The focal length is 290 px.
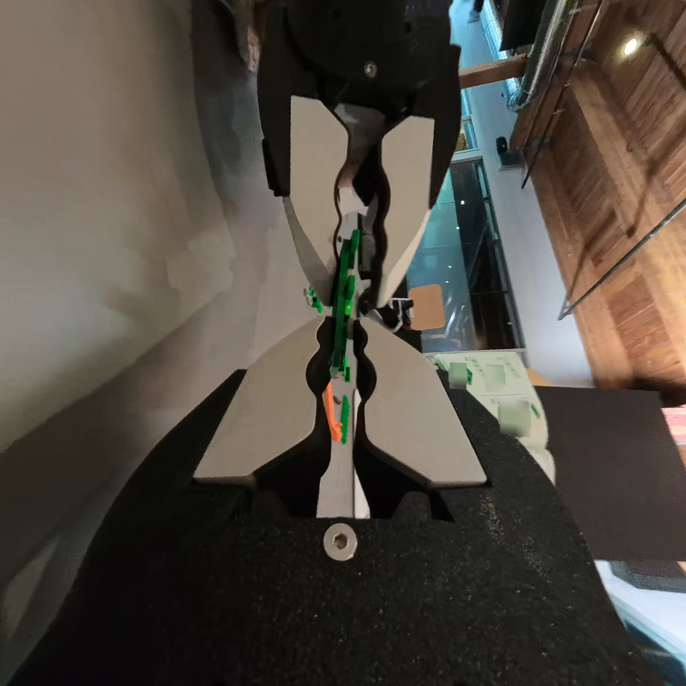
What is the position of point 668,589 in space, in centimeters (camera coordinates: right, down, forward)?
(283.0, 214.4, 250.1)

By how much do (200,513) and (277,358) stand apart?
0.169 feet

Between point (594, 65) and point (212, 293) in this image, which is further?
point (594, 65)

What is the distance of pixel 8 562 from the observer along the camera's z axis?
6.9 centimetres

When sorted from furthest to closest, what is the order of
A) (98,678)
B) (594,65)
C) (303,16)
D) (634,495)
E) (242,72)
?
(594,65)
(634,495)
(242,72)
(303,16)
(98,678)

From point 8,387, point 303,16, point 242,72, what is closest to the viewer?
point 8,387

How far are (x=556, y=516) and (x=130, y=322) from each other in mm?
134

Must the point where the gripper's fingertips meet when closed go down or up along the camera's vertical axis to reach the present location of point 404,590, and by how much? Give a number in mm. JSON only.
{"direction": "down", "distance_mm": 47}

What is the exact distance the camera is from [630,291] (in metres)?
3.37

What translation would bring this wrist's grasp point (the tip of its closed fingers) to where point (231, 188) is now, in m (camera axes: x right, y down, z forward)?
(-0.067, -0.083, 0.030)

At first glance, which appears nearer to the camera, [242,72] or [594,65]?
[242,72]

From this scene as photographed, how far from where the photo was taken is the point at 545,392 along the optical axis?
564mm

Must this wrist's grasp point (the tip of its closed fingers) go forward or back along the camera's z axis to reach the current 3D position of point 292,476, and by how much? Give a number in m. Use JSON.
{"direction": "back", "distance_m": 0.076}

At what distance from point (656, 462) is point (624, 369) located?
158.09 inches

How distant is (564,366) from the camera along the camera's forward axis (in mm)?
3686

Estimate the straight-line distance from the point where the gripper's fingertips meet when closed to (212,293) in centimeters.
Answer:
7.0

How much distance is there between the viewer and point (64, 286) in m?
0.08

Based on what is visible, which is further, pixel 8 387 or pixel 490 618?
pixel 8 387

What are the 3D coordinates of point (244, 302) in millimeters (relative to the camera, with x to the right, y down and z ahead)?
(-62, -25, 179)

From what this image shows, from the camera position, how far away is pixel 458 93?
136 mm

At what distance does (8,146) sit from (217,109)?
123mm

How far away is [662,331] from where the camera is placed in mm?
2981

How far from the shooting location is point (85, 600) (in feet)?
0.15

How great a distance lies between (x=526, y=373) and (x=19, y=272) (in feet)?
2.22

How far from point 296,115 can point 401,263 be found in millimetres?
80

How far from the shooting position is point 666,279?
2548mm

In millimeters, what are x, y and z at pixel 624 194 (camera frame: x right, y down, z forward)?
(2873, -1518, 2942)
